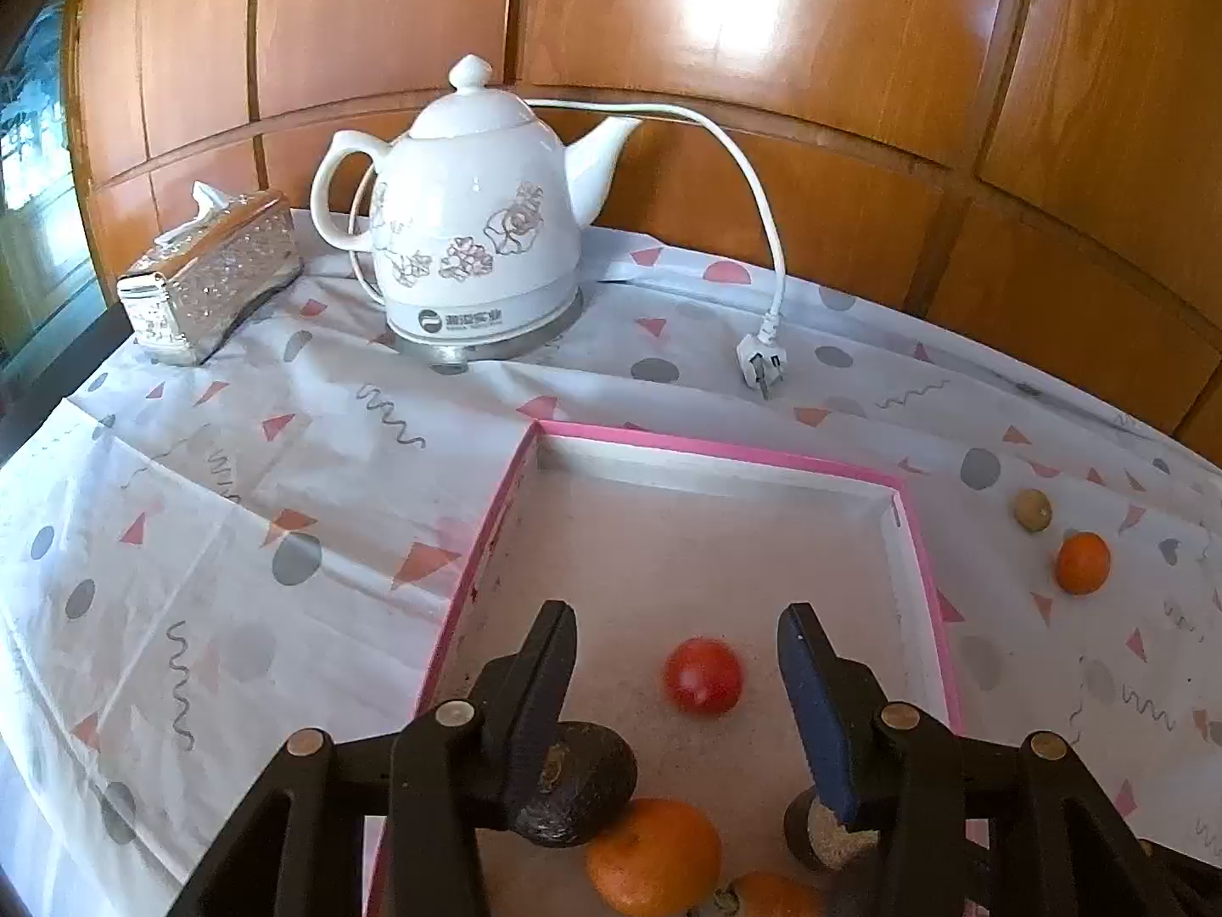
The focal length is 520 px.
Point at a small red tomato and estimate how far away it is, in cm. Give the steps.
Pixel: (704, 678)
Edges: (664, 676), (742, 676)
Span in the image = 742 - 664 = 78 px
Actual span ~ 2.7 cm
Depth = focal length * actual span / span in the image = 520 * 2.7 / 78 = 18.0 cm
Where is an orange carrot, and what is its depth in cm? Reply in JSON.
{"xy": [756, 901], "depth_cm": 11.8}
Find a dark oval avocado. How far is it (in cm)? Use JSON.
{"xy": [586, 782], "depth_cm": 12.9}
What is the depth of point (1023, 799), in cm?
5.5
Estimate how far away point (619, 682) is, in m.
0.186
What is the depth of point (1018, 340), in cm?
39.3
